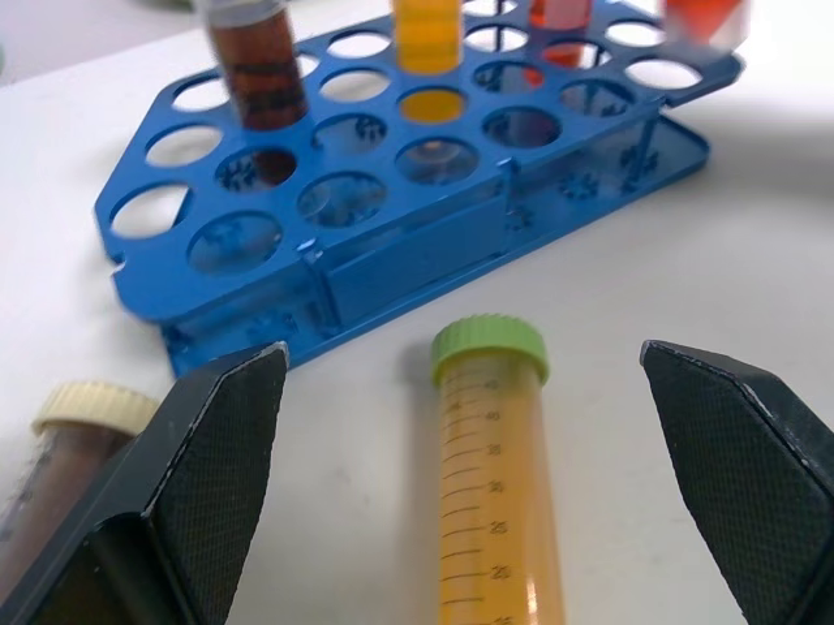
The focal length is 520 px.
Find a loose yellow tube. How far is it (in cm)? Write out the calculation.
Position in the image: (497, 482)
Edge pixels: (439, 471), (547, 468)
Apparent size = sqrt((547 - 439)^2 + (471 - 468)^2) = 108 px
Real size ≈ 2.7 cm
Depth = focal length * real size / apparent size = 520 * 2.7 / 108 = 13.0 cm
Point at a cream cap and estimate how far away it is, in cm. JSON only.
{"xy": [97, 405], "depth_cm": 13.9}
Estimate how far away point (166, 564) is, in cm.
5.8
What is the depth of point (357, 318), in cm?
18.4
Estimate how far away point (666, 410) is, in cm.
9.3
